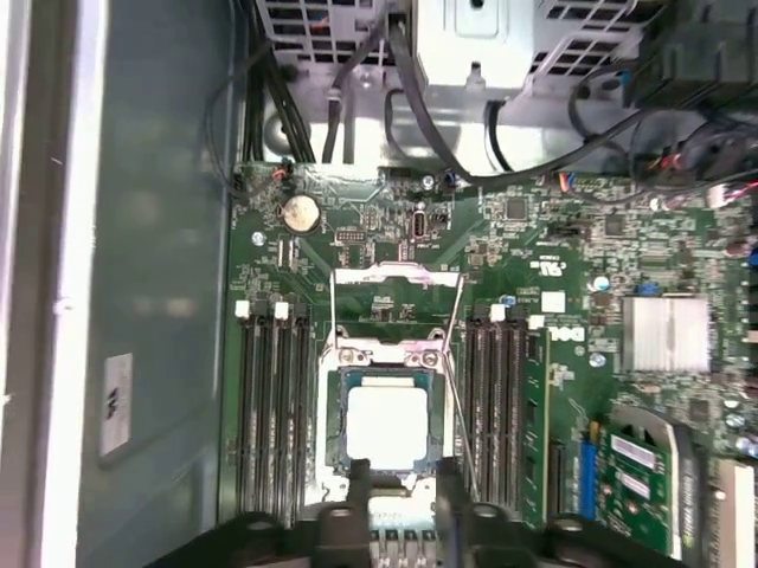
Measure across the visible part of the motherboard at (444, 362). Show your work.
Physical size ≈ 30.2 cm
Edge pixels: (224, 353), (750, 375)
Apparent size = √((750 - 224)² + (375 - 353)²) = 526 px
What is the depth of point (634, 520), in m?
0.22
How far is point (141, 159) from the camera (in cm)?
16.2
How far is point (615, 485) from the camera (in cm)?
23.5
